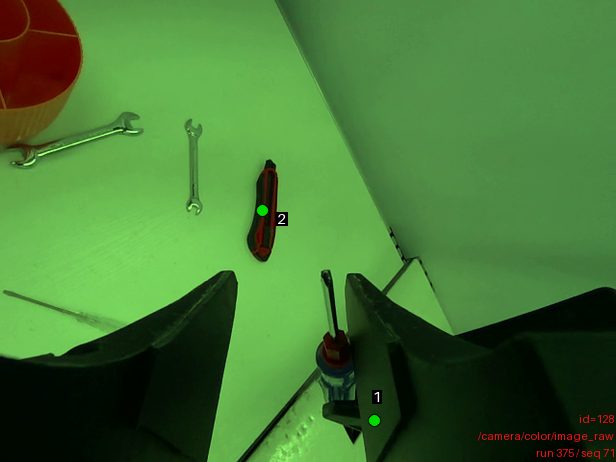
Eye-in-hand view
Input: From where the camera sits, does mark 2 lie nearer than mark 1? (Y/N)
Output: N
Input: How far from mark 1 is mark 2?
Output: around 47.1cm
